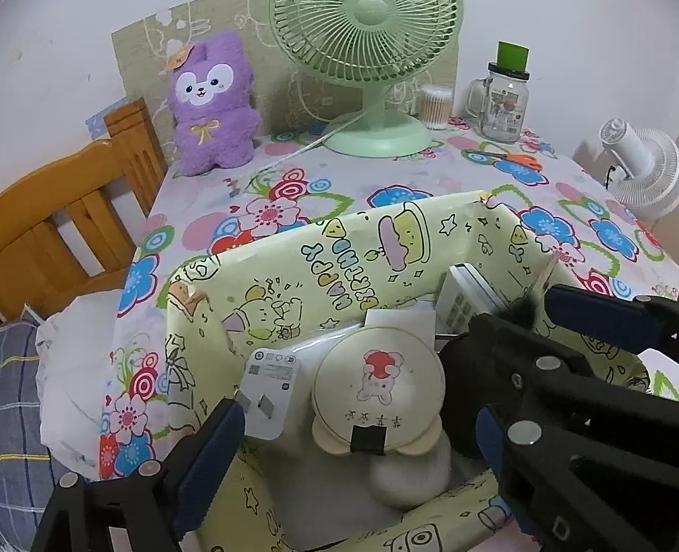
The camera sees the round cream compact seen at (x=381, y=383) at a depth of 6 in.
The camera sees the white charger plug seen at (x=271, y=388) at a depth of 6 in.
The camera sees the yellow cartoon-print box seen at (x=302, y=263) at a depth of 7 in.
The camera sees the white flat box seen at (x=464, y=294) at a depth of 8 in.
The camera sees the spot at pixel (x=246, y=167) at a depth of 18 in.
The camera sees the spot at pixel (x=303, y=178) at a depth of 16 in.
